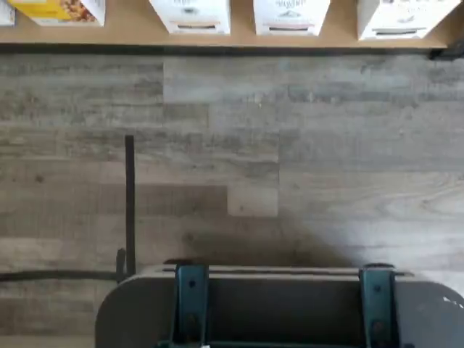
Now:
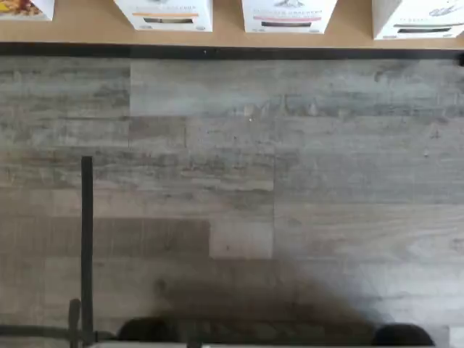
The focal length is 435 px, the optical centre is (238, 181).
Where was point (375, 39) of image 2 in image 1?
[359, 40]
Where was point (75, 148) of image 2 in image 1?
[120, 129]
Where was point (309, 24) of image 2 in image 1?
[306, 28]
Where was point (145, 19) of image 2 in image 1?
[178, 26]
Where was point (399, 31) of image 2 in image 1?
[376, 34]
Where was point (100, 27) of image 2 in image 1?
[142, 32]
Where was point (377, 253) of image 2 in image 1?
[361, 211]
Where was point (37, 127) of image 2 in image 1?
[89, 112]
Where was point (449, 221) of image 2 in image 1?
[419, 186]
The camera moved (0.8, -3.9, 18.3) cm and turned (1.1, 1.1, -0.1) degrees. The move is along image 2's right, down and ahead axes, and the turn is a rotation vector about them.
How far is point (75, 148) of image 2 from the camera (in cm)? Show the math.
Match in image 1: (120, 129)
Lens distortion: small
Corrected for the turn = (120, 129) rotated by (-1.1, -1.1, 0.1) degrees = (111, 137)
Parallax in x = 111 - 75 = 36 px
Pixels from centre = 111 - 238 = -127 px
Depth = (focal length * move right - pixels from centre * move ahead) / parallax = (435 * 0.8 - (-127) * 18.3) / 36 = (348 - (-2324.1)) / 36 = 2672.1 / 36 = 74.2 cm
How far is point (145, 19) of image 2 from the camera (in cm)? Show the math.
Match in image 1: (178, 26)
Lens distortion: small
Corrected for the turn = (178, 26) rotated by (-1.1, -1.1, 0.1) degrees = (170, 35)
Parallax in x = 170 - 145 = 25 px
Pixels from centre = 170 - 238 = -68 px
Depth = (focal length * move right - pixels from centre * move ahead) / parallax = (435 * 0.8 - (-68) * 18.3) / 25 = (348 - (-1244.4)) / 25 = 1592.4 / 25 = 63.7 cm
